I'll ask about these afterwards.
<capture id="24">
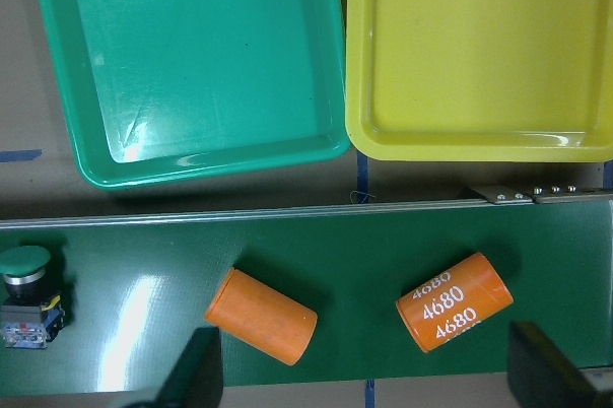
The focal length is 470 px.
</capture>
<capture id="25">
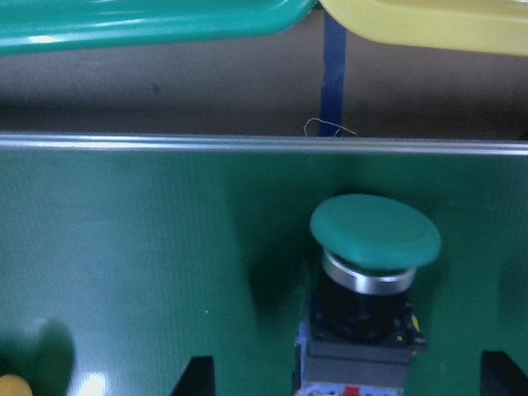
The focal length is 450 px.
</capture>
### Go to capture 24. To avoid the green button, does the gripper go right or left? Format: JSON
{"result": "right"}

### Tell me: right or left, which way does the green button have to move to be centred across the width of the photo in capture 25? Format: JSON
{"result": "left"}

